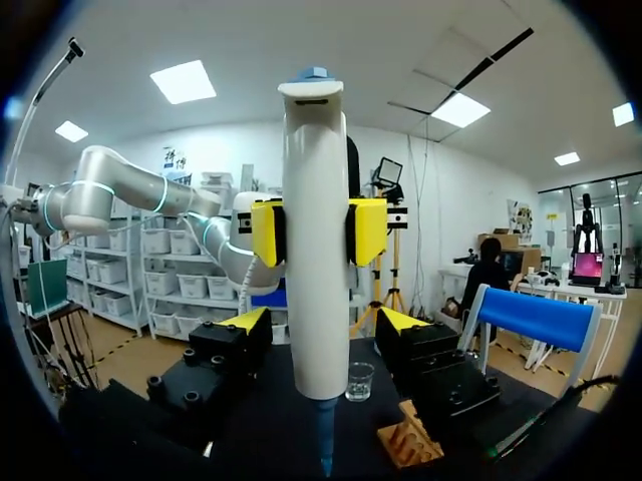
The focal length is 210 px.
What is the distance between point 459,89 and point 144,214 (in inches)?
137.89

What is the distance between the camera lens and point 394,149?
2592 millimetres

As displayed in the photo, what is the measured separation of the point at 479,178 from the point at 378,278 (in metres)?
2.789

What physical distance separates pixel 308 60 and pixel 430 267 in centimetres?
278.4

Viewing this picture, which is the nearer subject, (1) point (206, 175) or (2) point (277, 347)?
(2) point (277, 347)

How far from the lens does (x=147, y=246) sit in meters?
1.510

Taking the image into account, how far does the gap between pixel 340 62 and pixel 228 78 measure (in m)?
1.063

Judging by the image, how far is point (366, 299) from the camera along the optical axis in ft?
6.614

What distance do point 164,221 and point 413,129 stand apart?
3.467m

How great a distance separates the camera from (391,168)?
1.762m

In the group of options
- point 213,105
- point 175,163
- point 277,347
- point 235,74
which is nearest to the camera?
point 277,347

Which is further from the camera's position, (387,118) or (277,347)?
(387,118)

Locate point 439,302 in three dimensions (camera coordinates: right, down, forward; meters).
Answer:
(1.636, 0.965, 2.604)

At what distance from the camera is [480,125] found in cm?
199.3

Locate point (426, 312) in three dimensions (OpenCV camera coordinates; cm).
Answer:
(140.9, 107.7, 256.4)

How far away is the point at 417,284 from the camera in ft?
8.333

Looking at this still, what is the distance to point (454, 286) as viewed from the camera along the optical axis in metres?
2.378

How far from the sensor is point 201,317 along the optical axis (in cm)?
170.9

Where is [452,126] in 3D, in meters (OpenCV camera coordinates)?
(1.722, -1.459, 2.209)

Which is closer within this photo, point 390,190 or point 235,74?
point 235,74

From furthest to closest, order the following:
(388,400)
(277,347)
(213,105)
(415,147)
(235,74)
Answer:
(415,147) > (213,105) > (235,74) > (277,347) > (388,400)

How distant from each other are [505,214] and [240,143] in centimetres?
459.6

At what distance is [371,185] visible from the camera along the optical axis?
6.203 ft
